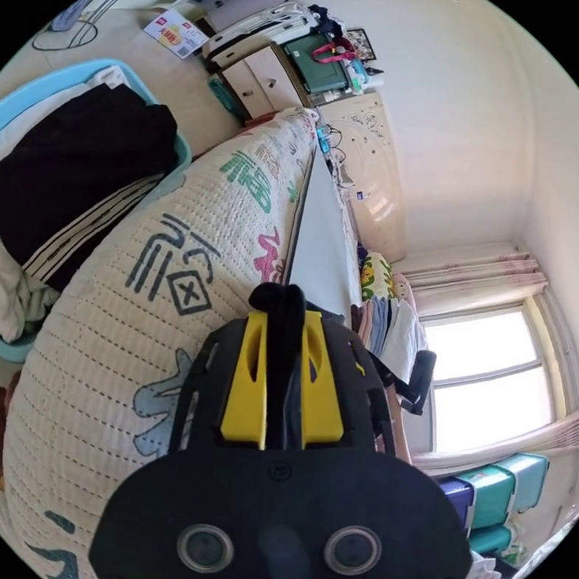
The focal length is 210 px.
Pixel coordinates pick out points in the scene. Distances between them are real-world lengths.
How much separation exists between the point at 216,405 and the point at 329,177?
1353 mm

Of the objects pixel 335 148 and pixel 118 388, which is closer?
pixel 118 388

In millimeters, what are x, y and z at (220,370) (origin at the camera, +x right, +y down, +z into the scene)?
(-28, 33, 78)

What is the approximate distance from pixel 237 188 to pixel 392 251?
2775mm

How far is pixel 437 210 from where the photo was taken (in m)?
2.023

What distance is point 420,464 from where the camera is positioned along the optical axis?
1042 mm

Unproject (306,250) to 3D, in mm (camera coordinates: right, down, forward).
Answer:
(32, -72, 381)

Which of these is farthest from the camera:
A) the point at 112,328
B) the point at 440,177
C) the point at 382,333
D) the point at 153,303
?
the point at 440,177

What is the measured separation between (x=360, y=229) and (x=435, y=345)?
1629mm

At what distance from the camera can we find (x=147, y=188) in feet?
1.132

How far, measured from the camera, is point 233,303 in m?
0.175

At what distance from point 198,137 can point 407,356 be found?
139.8cm

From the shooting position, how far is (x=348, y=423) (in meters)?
0.059

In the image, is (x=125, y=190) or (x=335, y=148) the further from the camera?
(x=335, y=148)

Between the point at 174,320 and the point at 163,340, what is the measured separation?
0.016 m

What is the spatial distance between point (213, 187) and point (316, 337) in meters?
0.195

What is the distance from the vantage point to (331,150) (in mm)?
1316

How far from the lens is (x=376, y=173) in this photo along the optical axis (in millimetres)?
1824

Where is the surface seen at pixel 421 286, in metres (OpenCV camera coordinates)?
(1.561, -0.057, 2.174)

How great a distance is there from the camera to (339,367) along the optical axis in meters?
0.081

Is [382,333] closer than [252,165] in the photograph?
No

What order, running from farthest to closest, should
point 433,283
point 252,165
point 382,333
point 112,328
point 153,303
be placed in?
1. point 433,283
2. point 382,333
3. point 252,165
4. point 153,303
5. point 112,328

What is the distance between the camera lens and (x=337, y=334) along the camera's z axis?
9.9cm
